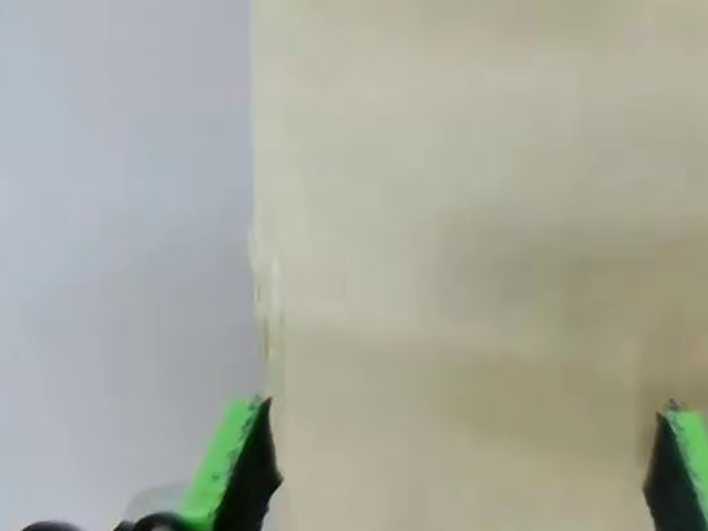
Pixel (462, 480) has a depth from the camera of 162 millimetres.
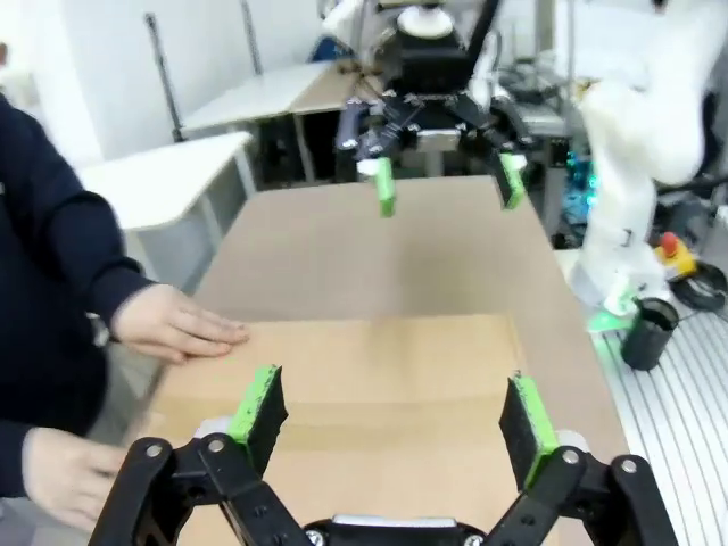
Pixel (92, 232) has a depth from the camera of 407 millimetres.
